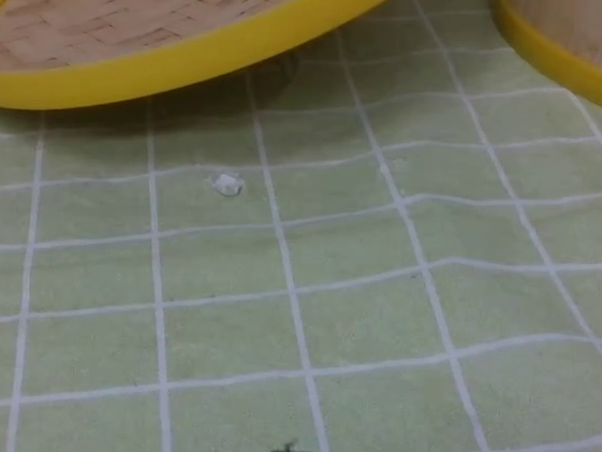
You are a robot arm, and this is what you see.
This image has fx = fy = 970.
Tell me the distance from the camera to pixel (338, 324). (in centimetres)
33.4 centimetres
Need depth of pixel (131, 322) from the camera. (in centimetres)
33.5 centimetres
What's the camera's distance to pixel (29, 376)? (in centimetres)
31.4 centimetres
How distant is pixel (478, 263) from pixel (131, 322)? (in centimetres)
12.7 centimetres
